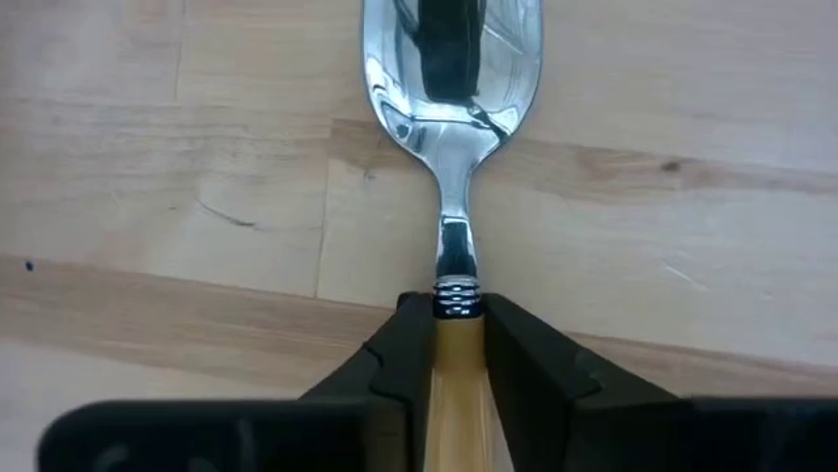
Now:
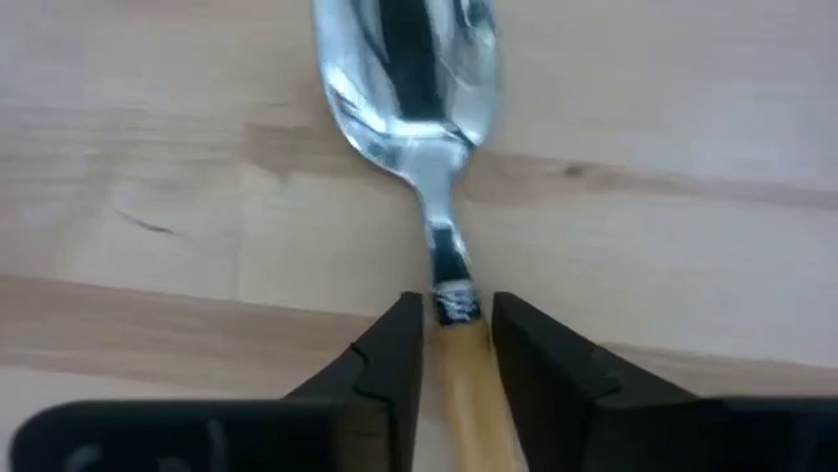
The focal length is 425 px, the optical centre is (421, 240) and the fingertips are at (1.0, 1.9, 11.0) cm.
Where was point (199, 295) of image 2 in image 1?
[276, 290]
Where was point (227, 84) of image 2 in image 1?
[314, 79]
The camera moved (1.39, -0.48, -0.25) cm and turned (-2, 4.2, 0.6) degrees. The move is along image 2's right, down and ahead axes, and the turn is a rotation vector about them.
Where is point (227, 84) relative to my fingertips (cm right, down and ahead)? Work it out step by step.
In image 1: (314, 79)
Lens distortion: small
Without the rotation = (314, 79) rotated by (2, -4.2, -0.6) degrees = (277, 59)
Shift in x = 277 - 227 = 50 px
Pixels from centre = 277 - 421 = -144 px
Depth = (focal length * move right - pixels from centre * move ahead) / shift = (425 * 1.39 - (-144) * (-0.25)) / 50 = (590.75 - 36) / 50 = 554.75 / 50 = 11.1 cm
Right of the camera = (x - centre x) * depth / focal length = (227 - 421) * 11.1 / 425 = -5.1 cm
Down from the camera = (y - centre y) * depth / focal length = (84 - 240) * 11.1 / 425 = -4.1 cm
Offset = (right, down, depth) - fingertips = (-5.1, -4.1, 11.1) - (1.0, 1.9, 11.0) = (-6.1, -6.0, 0.1) cm
Between the fingers? no
